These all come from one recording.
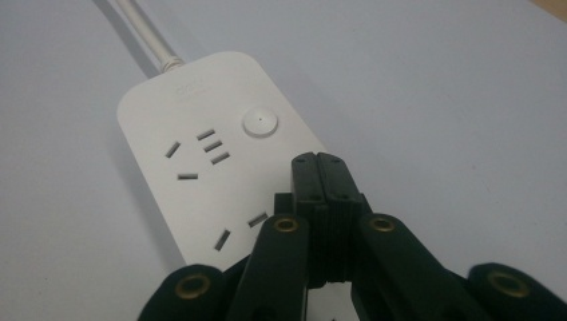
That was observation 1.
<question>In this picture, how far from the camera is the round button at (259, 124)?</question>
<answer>12.2 centimetres.</answer>
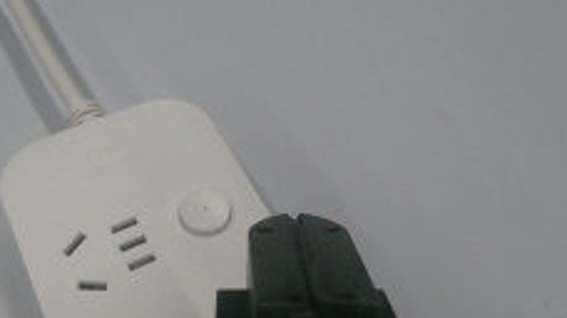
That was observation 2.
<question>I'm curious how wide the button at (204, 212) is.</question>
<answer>About 1.4 centimetres.</answer>
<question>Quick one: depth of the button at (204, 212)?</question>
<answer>The camera is 15.4 centimetres from the button at (204, 212).</answer>
